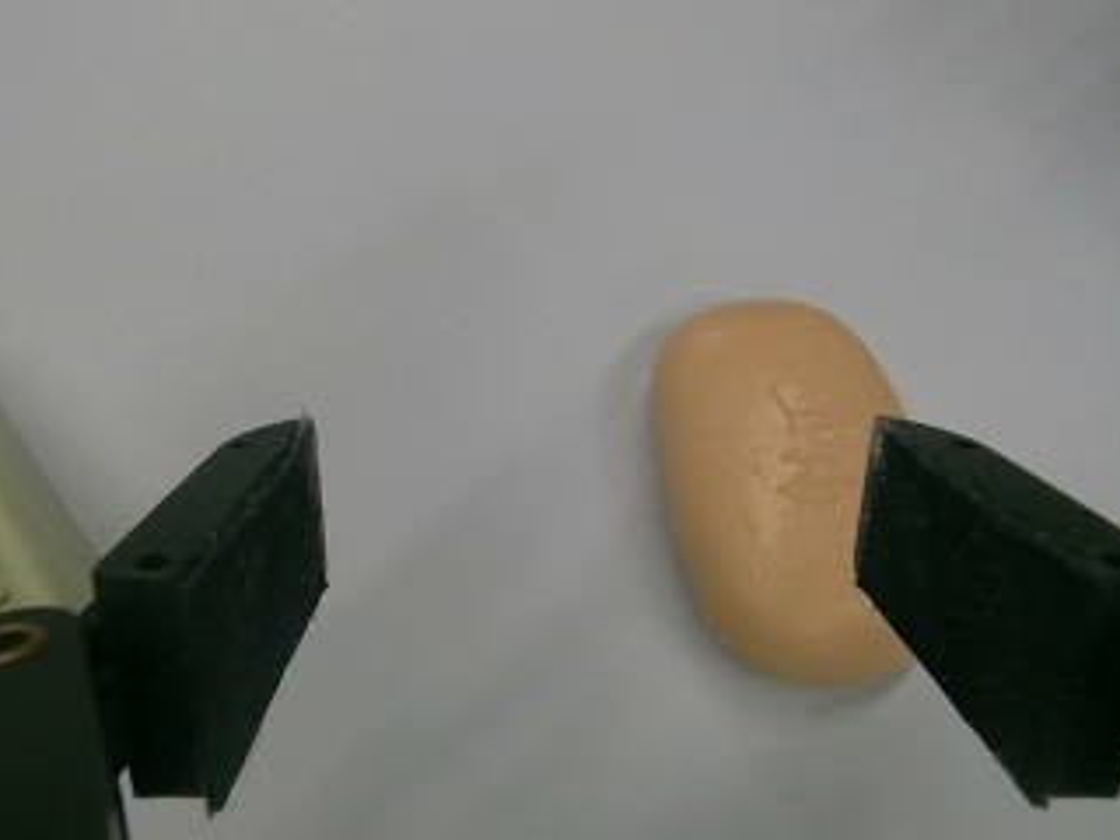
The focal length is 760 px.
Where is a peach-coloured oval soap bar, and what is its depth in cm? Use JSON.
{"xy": [771, 383], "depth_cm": 17.5}
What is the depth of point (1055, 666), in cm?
6.8
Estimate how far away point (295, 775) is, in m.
0.161
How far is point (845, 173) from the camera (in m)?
0.233
